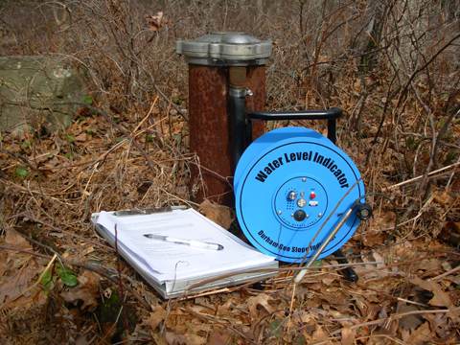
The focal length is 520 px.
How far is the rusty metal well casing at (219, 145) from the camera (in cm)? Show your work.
Edges: (226, 66), (226, 205)
True span parallel to the image plane ≈ 28.9 cm
Apparent span = 205 − 66 = 139 px
Distance from the camera = focal length × true span ÷ apparent span = 520 × 28.9 ÷ 139 = 108.1 cm
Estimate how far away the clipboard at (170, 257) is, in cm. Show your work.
Edges: (91, 216), (277, 274)
True span parallel to the image plane ≈ 32.9 cm
Apparent span = √((277 − 91)² + (274 − 216)²) = 195 px
Distance from the camera = focal length × true span ÷ apparent span = 520 × 32.9 ÷ 195 = 87.7 cm
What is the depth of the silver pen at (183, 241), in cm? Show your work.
Edges: (143, 235), (223, 247)
True span parallel to the image plane ≈ 14.9 cm
Apparent span = √((223 − 143)² + (247 − 235)²) = 81 px
Distance from the camera = focal length × true span ÷ apparent span = 520 × 14.9 ÷ 81 = 95.7 cm
